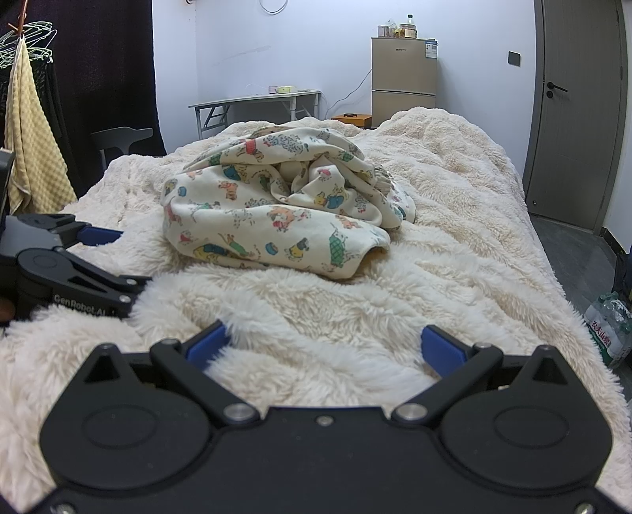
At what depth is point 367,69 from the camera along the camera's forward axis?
5.539 feet

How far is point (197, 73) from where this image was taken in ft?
6.87

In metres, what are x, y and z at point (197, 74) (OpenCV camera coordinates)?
(-1.174, -1.695, 2.097)

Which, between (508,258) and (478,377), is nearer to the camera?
(478,377)

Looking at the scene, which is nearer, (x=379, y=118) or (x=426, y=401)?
(x=426, y=401)

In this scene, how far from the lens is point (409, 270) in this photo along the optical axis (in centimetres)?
20.6

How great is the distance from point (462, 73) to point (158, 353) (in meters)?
2.05

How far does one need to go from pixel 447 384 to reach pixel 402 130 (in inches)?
30.05

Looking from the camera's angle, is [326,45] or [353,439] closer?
[353,439]

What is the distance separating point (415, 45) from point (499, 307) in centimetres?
167.5

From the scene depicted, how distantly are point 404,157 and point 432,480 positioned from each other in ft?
1.93

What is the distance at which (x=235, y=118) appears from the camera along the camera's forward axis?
212.3cm

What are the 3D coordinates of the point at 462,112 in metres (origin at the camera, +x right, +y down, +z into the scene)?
(0.876, -0.954, 1.574)

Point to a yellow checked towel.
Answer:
[31,158]

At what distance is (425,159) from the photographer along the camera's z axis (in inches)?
22.73

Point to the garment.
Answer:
(276, 213)

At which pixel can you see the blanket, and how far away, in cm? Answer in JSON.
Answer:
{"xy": [454, 245], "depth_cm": 25.9}

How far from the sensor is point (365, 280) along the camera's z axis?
19.1 cm

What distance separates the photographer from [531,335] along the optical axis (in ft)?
0.57

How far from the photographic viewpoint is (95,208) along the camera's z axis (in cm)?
66.3
